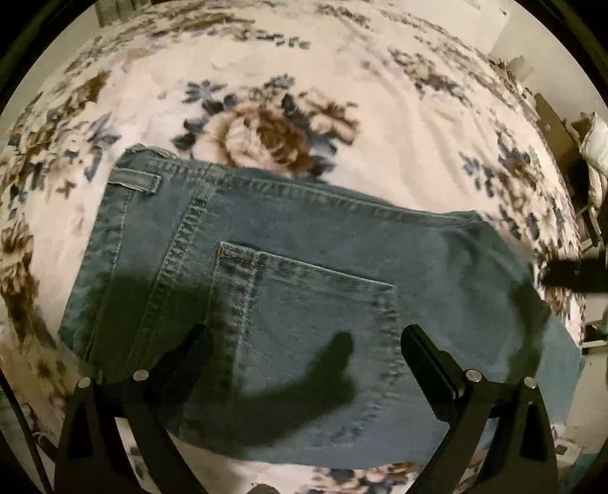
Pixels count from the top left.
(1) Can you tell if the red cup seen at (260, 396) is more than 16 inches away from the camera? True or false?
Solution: I can't answer that: there isn't a red cup in the photo.
